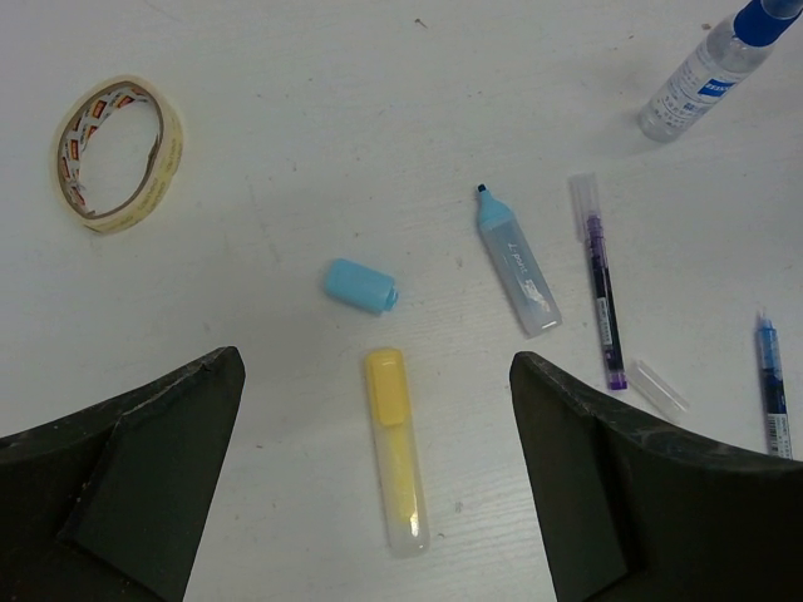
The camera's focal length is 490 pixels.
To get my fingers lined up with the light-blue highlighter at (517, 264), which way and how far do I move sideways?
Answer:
83 millimetres right
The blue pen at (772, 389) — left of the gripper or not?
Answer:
no
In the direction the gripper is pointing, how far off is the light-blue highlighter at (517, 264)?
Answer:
134 millimetres
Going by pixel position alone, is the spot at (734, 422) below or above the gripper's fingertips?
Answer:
below
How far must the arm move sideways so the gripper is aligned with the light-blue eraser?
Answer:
15 millimetres left
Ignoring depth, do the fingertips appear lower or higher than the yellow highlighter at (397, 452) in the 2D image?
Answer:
higher
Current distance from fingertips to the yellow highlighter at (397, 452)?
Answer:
157 millimetres
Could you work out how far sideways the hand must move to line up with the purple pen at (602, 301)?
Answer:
138 millimetres right
